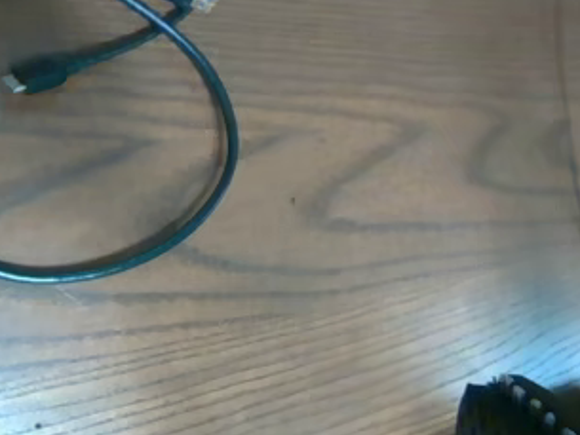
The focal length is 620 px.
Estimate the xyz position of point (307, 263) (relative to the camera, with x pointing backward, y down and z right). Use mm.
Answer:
(-342, 25, 8)

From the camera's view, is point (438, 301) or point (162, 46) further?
point (438, 301)

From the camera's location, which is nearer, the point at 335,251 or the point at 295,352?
the point at 295,352

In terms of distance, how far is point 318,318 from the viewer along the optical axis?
344mm

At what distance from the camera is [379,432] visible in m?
0.36

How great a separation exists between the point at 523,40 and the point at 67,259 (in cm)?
37.6

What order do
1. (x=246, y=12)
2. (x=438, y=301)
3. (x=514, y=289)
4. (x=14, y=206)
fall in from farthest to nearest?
(x=514, y=289) → (x=438, y=301) → (x=246, y=12) → (x=14, y=206)

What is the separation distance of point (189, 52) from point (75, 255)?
0.12 metres

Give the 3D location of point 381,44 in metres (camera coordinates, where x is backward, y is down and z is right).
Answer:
(-0.390, -0.107, 0.055)

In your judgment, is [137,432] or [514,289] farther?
[514,289]

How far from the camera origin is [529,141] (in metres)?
0.47

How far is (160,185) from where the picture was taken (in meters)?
0.29

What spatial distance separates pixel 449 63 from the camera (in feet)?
1.40

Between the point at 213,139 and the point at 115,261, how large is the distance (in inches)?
3.20

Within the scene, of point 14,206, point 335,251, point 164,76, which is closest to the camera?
point 14,206

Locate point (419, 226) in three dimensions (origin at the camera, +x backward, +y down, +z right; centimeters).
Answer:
(-39.7, 0.5, 7.7)

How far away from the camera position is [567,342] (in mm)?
480

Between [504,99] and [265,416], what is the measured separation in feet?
0.93

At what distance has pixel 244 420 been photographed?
312 mm

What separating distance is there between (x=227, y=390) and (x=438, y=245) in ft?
0.56

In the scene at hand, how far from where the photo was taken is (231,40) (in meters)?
0.32

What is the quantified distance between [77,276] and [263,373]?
111 millimetres

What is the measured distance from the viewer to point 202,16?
313mm
